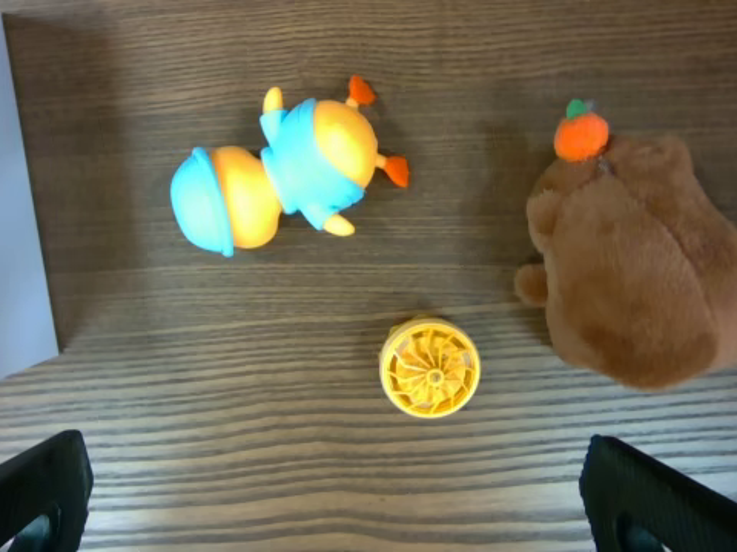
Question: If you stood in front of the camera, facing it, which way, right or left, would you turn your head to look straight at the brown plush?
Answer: left

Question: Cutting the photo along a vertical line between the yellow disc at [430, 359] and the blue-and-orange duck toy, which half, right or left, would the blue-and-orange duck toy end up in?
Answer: left

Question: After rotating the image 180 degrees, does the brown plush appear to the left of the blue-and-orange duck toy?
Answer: yes

